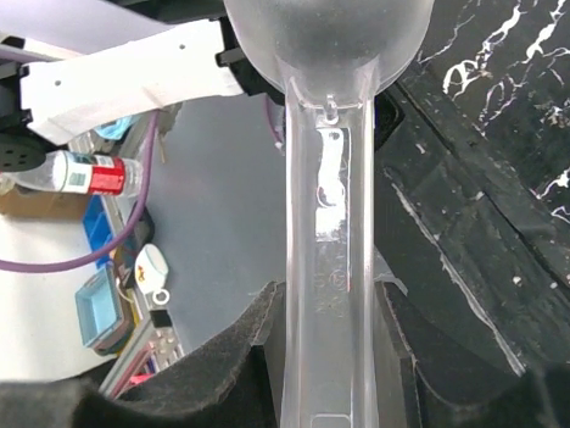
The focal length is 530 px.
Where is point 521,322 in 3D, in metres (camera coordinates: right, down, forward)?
(0.188, 0.086, 0.399)

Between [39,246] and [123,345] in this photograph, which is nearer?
[123,345]

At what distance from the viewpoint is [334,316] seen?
0.134 metres

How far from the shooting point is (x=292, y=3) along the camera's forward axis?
0.420ft

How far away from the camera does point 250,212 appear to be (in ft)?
2.242

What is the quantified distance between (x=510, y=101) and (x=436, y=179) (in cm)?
9.4

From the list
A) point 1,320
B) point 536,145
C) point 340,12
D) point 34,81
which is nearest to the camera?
point 340,12

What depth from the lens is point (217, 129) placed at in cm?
75.8

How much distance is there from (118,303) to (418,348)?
7.198 feet

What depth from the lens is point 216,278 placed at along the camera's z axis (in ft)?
2.418

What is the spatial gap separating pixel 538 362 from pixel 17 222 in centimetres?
259.6

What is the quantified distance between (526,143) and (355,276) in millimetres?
327

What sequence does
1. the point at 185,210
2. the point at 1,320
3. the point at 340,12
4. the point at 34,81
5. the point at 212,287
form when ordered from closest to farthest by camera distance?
the point at 340,12 < the point at 34,81 < the point at 212,287 < the point at 185,210 < the point at 1,320

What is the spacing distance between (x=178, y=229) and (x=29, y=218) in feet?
6.746

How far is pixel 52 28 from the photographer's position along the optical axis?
748mm

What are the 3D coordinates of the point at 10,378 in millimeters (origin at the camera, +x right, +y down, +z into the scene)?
(-1049, 633, 2128)

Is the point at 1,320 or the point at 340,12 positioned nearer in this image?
the point at 340,12

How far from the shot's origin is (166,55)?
48.7 cm

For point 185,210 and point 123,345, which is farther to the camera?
point 123,345

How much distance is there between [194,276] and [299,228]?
0.658 meters

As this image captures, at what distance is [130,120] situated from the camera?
2.914 ft

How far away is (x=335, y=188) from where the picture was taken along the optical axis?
0.139m

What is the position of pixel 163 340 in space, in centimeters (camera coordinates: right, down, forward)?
(-18.0, 19.0, 81.2)
